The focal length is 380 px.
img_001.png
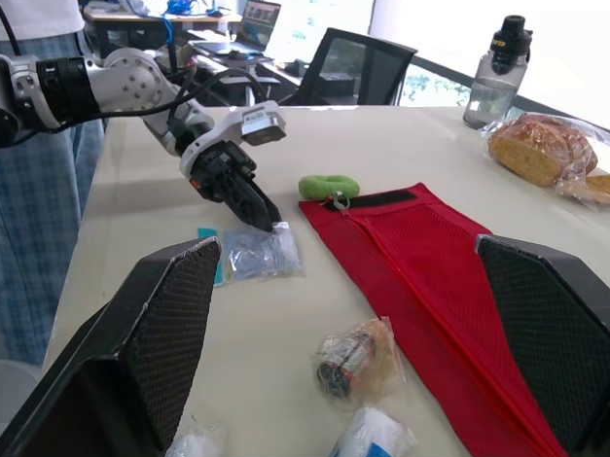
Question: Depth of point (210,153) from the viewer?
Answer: 389 millimetres

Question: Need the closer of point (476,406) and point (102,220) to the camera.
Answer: point (476,406)

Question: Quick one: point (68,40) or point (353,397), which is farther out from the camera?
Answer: point (68,40)

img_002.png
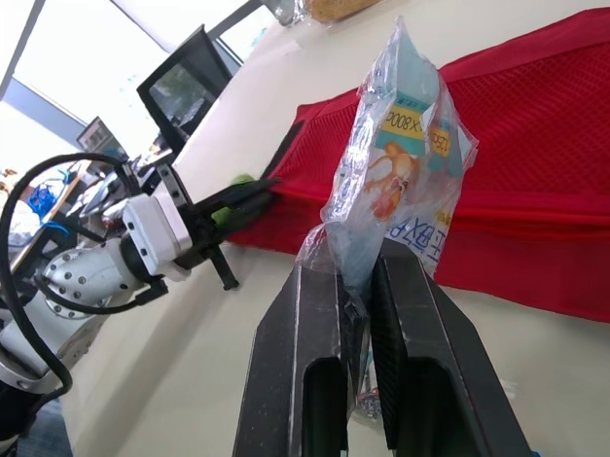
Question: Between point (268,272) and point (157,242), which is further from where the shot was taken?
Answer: point (268,272)

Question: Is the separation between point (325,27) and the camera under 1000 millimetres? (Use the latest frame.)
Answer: yep

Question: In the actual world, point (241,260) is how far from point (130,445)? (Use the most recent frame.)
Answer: 182 millimetres

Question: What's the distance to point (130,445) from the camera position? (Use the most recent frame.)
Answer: 317 millimetres

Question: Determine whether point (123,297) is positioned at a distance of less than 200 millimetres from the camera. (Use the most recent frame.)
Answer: nope

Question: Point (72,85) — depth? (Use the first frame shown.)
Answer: 357 millimetres

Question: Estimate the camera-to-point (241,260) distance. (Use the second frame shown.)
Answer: 356 millimetres

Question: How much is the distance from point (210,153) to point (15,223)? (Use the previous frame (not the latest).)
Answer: 496 millimetres

